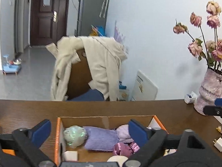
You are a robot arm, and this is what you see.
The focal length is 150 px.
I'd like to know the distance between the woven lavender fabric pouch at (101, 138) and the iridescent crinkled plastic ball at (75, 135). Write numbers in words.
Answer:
Eight centimetres.
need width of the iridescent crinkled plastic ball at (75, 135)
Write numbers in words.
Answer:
Seven centimetres.
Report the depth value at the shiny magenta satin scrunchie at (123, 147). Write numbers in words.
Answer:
Thirty-six centimetres.
